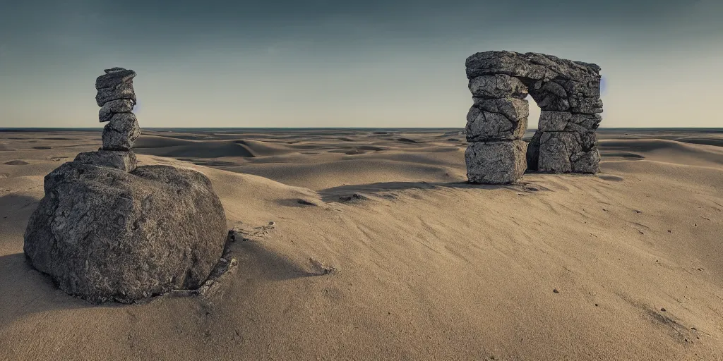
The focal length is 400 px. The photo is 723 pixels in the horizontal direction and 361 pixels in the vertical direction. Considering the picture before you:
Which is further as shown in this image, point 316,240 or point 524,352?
point 316,240

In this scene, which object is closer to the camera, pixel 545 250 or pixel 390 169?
pixel 545 250

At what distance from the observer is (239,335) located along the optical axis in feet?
12.4

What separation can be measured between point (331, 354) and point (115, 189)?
9.31 feet

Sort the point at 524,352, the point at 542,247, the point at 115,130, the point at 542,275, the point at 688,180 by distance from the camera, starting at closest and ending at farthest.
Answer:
the point at 524,352 → the point at 542,275 → the point at 542,247 → the point at 115,130 → the point at 688,180

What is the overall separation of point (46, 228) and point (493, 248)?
5791 mm

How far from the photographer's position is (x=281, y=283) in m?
4.59

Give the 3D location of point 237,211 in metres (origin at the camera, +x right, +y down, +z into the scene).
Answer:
(-2.18, 0.54, 7.02)

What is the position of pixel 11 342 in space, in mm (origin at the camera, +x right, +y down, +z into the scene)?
(-2993, 1386, 3410)

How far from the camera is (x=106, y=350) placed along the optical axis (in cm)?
346

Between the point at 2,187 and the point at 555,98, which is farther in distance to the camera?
the point at 555,98

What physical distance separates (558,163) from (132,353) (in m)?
13.2

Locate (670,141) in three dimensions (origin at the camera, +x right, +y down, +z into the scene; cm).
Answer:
(1926, -244, 2484)

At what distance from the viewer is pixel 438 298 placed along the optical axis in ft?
15.4

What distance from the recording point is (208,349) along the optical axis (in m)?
3.62

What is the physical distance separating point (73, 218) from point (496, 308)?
4617 millimetres

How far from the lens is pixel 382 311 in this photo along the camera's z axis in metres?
4.35

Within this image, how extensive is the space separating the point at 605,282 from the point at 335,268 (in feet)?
12.4

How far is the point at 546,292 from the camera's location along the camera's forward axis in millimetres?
5066

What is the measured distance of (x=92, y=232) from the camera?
389 centimetres

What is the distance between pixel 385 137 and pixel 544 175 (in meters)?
42.1

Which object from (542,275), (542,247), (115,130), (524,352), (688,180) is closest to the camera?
(524,352)

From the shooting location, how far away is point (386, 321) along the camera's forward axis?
4.20 m
